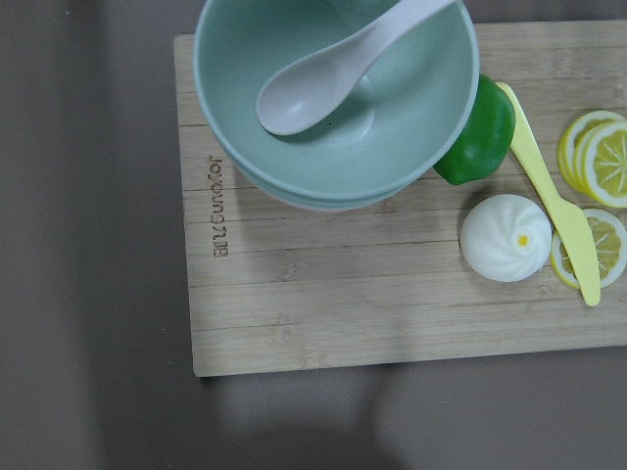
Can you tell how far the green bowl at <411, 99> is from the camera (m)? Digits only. 0.252
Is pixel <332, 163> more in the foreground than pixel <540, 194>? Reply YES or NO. YES.
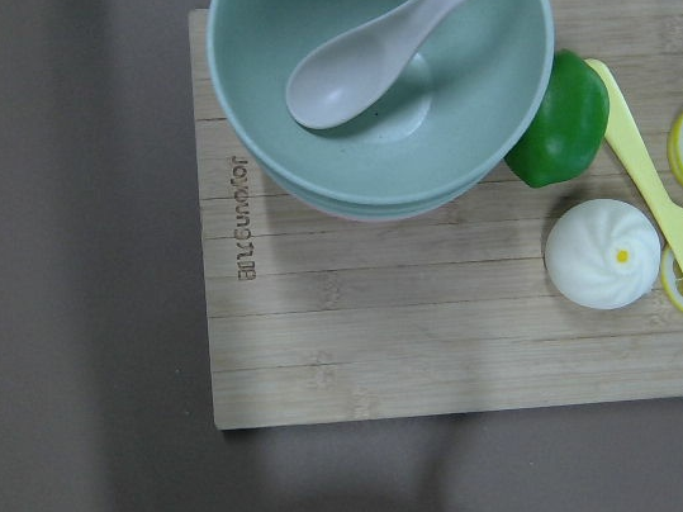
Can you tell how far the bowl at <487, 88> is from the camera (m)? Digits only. 0.256
